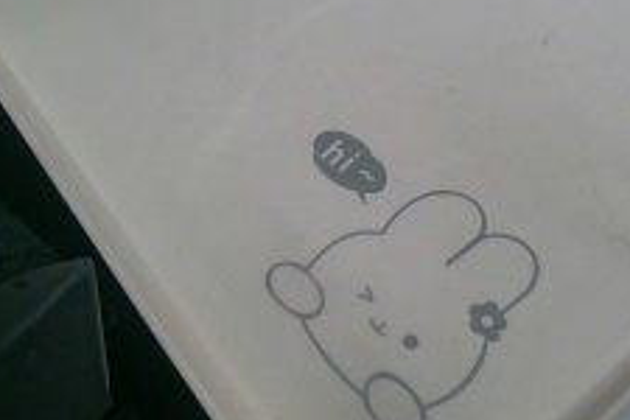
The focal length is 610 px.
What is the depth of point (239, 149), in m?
0.219
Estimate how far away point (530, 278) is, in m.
0.187
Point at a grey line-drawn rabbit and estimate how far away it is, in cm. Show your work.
Position in the image: (404, 312)
Opposite edges: (328, 366), (491, 233)
Size in the image = √((491 − 328)² + (366 − 233)²) = 210 px
Real size ≈ 6.7 cm
Depth = focal length × real size / size in the image = 610 × 6.7 / 210 = 19.5 cm
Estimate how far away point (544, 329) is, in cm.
17.9
